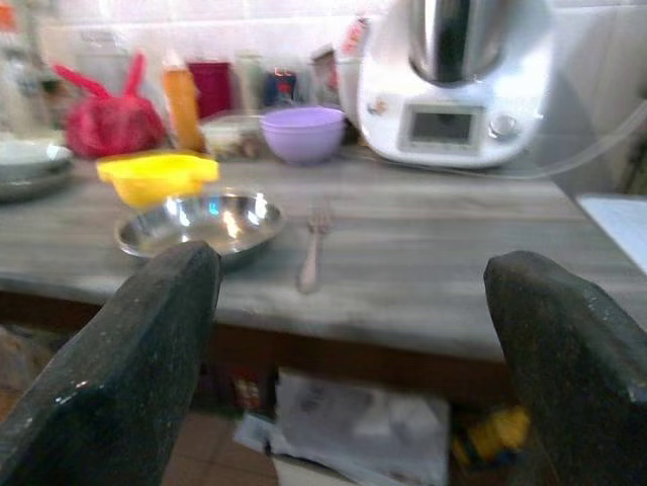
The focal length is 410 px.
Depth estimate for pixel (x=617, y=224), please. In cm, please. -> approx. 42.4 cm
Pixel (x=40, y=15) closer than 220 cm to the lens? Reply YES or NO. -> YES
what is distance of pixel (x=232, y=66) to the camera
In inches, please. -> approx. 34.6 in
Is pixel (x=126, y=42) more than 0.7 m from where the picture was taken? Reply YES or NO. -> YES
